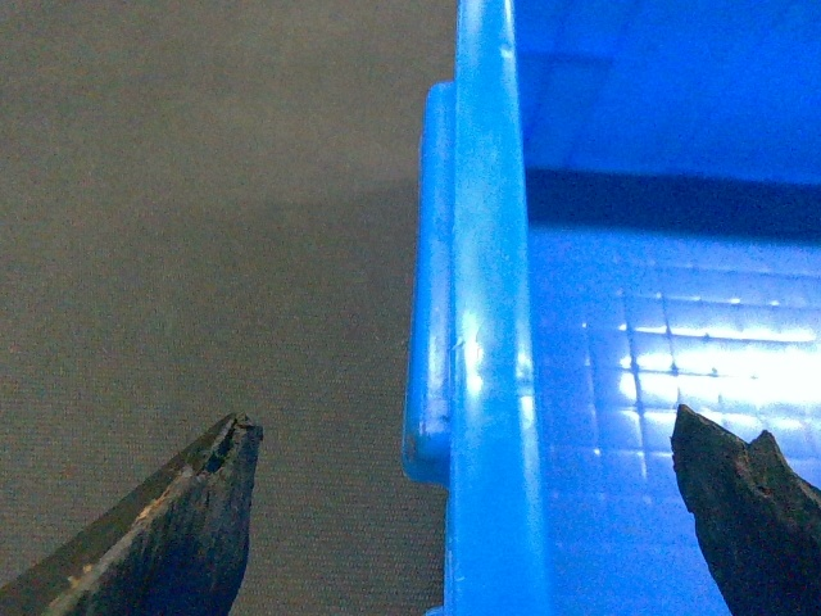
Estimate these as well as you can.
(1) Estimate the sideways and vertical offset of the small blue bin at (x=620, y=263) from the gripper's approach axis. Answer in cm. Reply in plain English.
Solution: Aligning the claw with the small blue bin at (x=620, y=263) in the tool frame takes 10.5 centimetres right and 5.4 centimetres down.
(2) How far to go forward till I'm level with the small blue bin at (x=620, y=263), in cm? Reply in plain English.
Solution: The along-axis distance from the fingertips to the small blue bin at (x=620, y=263) works out to 19.8 centimetres.
